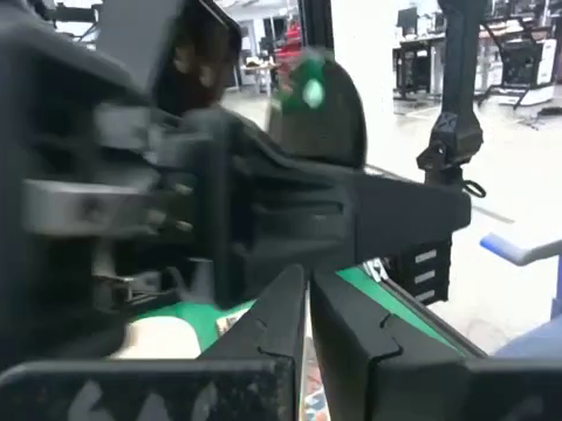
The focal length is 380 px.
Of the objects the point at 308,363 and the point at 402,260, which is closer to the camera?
the point at 308,363

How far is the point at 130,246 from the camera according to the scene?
0.094 meters

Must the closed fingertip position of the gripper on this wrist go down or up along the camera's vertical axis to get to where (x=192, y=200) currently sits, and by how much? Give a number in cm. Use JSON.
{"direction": "up", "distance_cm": 2.3}

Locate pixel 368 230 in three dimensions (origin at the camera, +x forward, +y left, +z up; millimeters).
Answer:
(118, -27, -6)

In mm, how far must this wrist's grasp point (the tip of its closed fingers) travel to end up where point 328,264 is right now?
11

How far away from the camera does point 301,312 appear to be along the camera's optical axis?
0.078 metres

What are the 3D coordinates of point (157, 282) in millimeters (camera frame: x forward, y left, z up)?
(109, 36, -21)

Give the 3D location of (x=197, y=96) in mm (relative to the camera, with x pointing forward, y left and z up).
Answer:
(156, 35, 47)

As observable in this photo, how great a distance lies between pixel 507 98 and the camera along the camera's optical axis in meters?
4.503

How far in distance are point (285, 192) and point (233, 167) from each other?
0.020m

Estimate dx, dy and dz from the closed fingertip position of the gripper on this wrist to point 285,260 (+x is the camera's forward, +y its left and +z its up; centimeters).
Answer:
(0.6, 0.6, 0.5)

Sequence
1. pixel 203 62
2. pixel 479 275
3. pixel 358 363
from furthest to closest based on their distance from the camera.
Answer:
pixel 479 275 > pixel 203 62 > pixel 358 363

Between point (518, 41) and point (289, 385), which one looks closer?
point (289, 385)

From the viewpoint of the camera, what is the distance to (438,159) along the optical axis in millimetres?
671

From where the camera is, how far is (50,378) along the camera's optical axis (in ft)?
0.111

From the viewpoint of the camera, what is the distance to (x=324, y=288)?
3.51 inches

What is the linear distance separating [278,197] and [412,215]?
0.044m

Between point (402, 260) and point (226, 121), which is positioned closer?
point (226, 121)

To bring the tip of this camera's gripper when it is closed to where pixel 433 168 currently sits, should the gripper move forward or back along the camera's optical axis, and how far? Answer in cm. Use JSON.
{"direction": "forward", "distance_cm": 57.9}

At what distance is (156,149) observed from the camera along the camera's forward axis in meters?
0.103

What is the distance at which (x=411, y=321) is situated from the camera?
1.514 ft

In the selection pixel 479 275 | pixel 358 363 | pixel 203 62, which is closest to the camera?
pixel 358 363

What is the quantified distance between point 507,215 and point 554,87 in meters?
3.034

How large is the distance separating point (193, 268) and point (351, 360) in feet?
0.191

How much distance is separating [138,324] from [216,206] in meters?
0.449

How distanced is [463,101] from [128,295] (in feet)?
2.073

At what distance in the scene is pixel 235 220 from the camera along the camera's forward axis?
108mm
